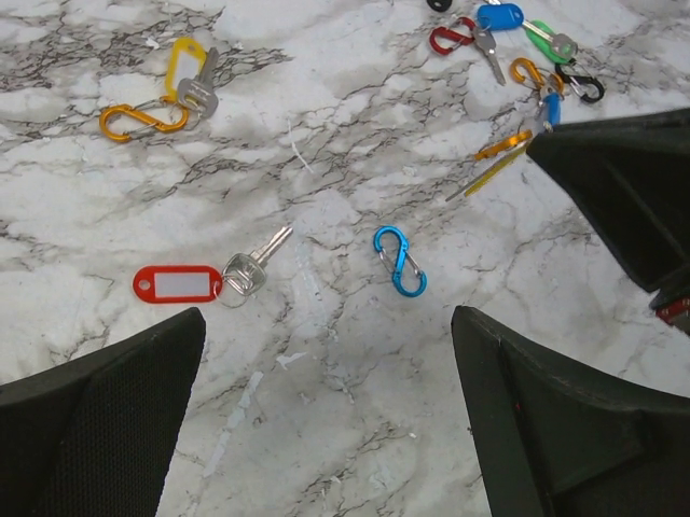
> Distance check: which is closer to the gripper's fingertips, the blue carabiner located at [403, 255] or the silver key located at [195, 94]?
The blue carabiner
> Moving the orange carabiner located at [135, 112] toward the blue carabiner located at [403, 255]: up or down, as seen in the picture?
Down
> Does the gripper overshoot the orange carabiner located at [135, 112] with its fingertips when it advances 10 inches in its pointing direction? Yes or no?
Yes
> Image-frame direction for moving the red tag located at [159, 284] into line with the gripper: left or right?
Right
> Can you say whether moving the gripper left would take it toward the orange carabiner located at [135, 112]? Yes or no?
Yes
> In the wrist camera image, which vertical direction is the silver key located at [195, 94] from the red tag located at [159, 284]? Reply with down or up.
Up
